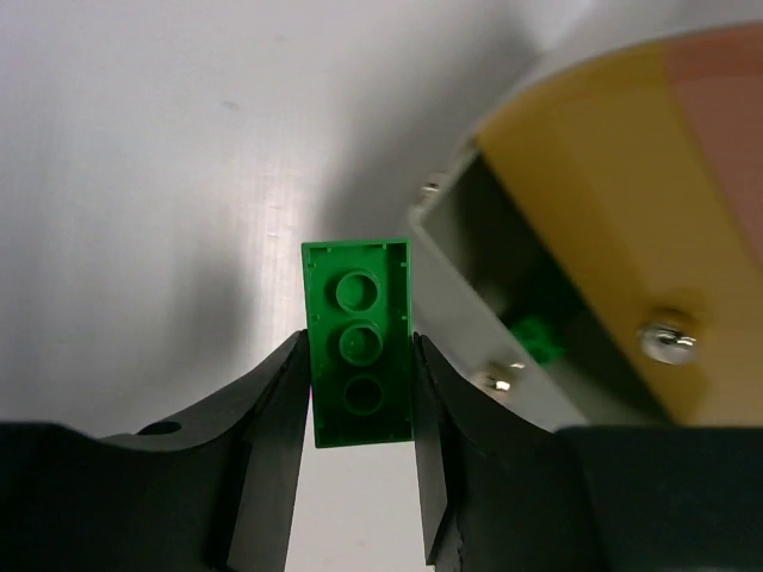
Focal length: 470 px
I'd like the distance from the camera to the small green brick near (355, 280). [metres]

0.135 m.

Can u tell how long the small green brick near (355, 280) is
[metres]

0.061 m.

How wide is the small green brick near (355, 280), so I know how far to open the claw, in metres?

0.029 m.

